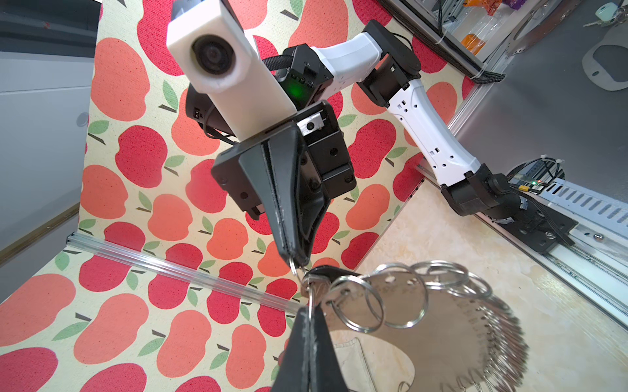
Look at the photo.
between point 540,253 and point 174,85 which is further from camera point 174,85
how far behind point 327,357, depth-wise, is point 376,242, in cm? 76.2 centimetres
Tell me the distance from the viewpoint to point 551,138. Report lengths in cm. 43.1 centimetres
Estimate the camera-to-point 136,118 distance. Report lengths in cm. 61.1 centimetres
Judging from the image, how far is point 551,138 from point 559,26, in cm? 27.7 centimetres
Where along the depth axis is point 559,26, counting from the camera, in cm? 49.8 centimetres
